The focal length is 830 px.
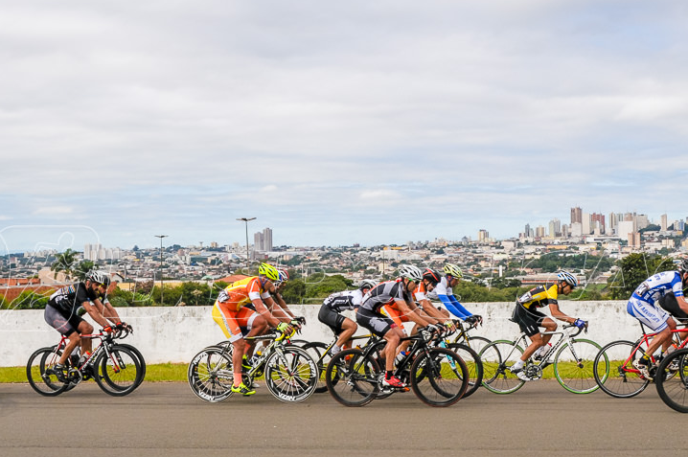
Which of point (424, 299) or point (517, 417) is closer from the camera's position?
point (517, 417)

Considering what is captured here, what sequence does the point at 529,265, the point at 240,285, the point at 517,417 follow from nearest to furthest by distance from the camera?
the point at 517,417, the point at 240,285, the point at 529,265

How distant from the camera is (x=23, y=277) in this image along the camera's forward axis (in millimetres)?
18526

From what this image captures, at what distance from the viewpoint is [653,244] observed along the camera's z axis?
1925 centimetres

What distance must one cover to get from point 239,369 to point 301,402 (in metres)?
1.02

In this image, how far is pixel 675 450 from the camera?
301 inches

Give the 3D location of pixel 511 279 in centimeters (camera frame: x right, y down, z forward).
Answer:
(356, 108, 1753)

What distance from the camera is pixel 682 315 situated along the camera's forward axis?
11.4 meters

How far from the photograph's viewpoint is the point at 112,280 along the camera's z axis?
13.6m

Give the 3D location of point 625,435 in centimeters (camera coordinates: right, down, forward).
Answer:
(290, 214, 846)

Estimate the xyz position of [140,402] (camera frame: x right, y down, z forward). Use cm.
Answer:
(-288, 247, 1165)

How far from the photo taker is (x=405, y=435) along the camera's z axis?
881 cm

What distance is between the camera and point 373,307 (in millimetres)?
11525

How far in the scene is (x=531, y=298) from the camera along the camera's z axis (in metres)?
12.3

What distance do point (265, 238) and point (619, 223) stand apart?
9.80m

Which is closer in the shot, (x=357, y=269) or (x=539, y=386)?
(x=539, y=386)

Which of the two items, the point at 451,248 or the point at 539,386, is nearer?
the point at 539,386

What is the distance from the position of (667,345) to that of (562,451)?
4.46 meters

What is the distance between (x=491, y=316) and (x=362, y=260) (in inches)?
149

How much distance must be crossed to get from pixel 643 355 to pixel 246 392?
5.53 metres

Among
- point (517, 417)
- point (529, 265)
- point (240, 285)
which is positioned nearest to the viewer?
point (517, 417)

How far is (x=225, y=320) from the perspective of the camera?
38.9 feet

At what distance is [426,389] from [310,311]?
6090mm
